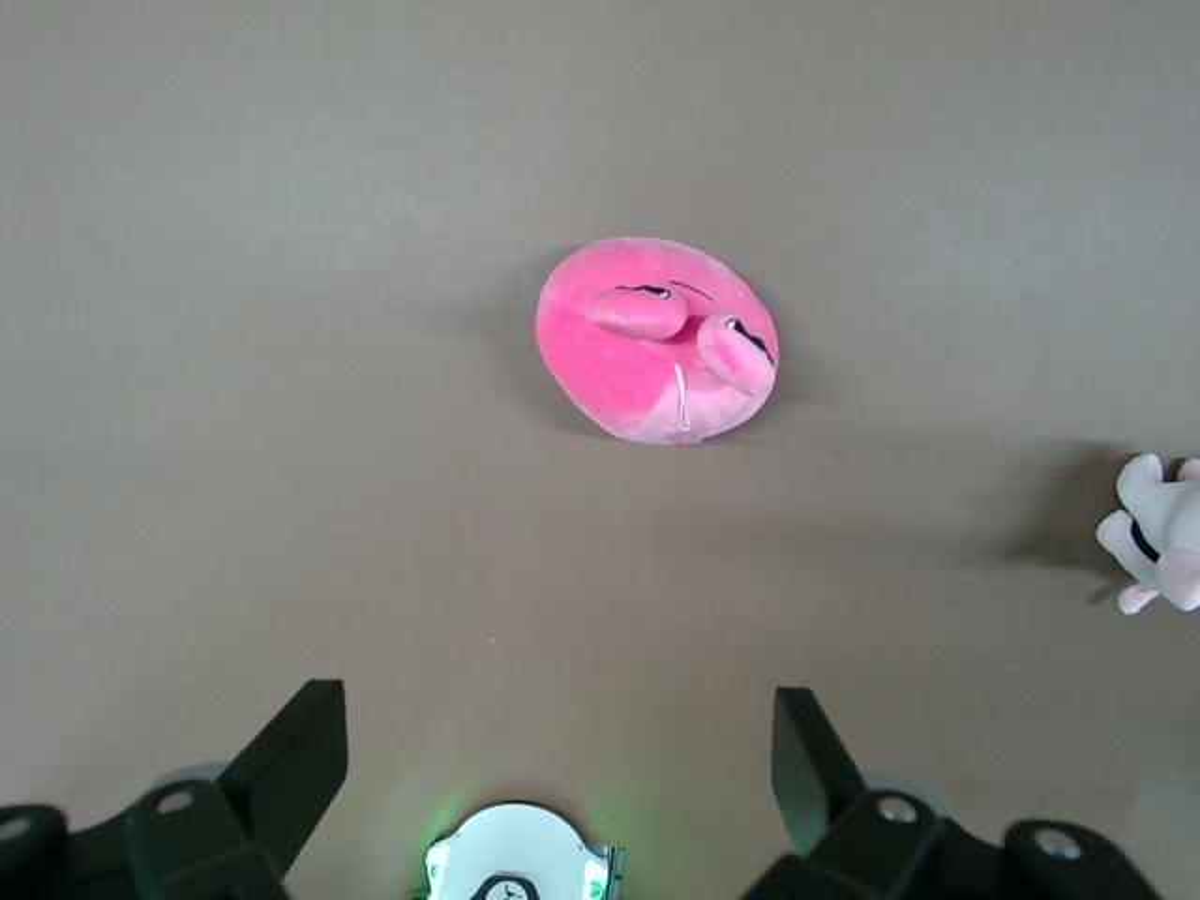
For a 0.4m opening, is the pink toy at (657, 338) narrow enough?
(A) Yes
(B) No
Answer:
(A) Yes
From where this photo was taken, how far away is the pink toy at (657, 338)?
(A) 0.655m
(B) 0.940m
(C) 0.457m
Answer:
(C) 0.457m
